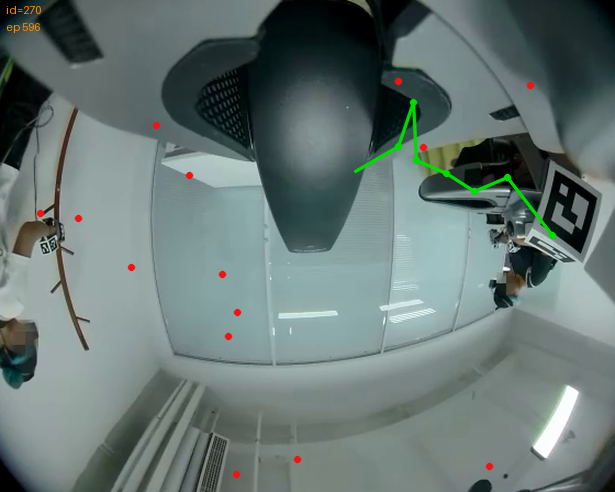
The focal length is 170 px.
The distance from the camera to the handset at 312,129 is 2.8 inches.
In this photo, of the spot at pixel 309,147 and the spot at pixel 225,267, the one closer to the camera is the spot at pixel 309,147.
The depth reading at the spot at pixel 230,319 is 50.0 inches.
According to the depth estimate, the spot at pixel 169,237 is 45.4 inches from the camera.
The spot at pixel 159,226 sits 44.7 inches from the camera.
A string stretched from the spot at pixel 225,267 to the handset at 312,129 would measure 52.9 inches.
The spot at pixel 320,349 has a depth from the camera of 54.1 inches.
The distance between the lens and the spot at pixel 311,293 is 51.5 inches.
